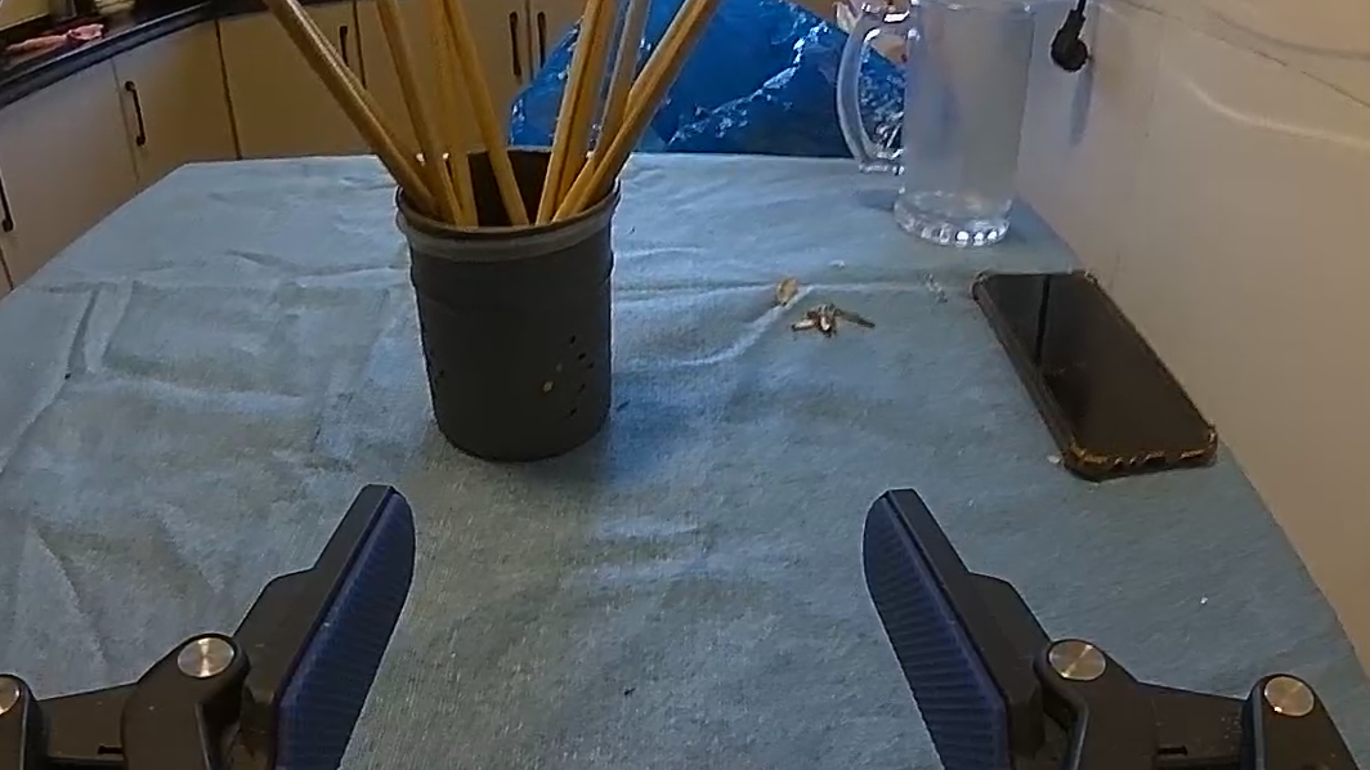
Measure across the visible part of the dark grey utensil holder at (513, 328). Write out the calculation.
True size ≈ 7.0 cm
Edge pixels: (418, 305), (609, 311)
Size in the image = √((609 − 418)² + (311 − 305)²) = 191 px
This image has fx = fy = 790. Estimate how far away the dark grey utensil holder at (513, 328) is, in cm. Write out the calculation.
Depth = focal length × true size ÷ size in the image = 790 × 7.0 ÷ 191 = 29.0 cm
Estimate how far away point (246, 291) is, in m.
0.425
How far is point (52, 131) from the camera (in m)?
1.048
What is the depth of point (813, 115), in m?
0.662
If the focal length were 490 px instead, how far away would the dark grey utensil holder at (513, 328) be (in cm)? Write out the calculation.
Depth = focal length × true size ÷ size in the image = 490 × 7.0 ÷ 191 = 18.0 cm
